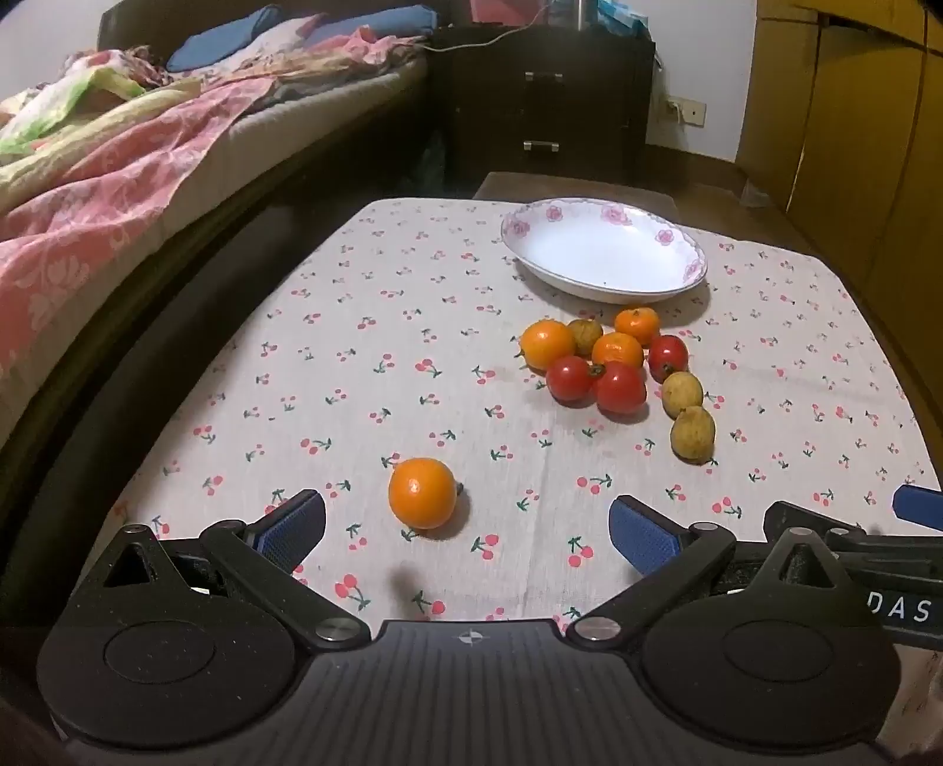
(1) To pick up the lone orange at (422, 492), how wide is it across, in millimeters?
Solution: 33 millimeters
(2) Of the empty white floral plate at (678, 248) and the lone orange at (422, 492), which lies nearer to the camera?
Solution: the lone orange
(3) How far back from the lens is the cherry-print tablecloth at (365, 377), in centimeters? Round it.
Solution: 28 centimeters
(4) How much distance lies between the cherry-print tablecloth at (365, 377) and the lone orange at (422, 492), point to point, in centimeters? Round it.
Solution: 11 centimeters
